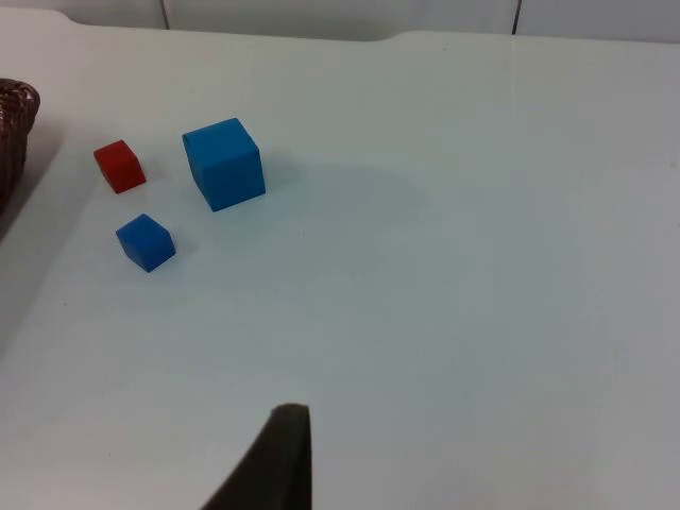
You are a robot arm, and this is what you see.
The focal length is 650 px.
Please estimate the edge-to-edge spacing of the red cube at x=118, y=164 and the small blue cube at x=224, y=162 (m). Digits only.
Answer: 0.049
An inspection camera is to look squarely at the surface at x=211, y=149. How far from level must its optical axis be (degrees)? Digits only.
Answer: 89
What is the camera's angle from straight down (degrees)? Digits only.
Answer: 42
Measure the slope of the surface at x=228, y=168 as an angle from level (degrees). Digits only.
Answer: 87
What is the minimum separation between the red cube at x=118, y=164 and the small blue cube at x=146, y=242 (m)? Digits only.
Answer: 0.069
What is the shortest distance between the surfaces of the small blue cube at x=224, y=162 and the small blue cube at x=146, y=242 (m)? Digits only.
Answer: 0.046
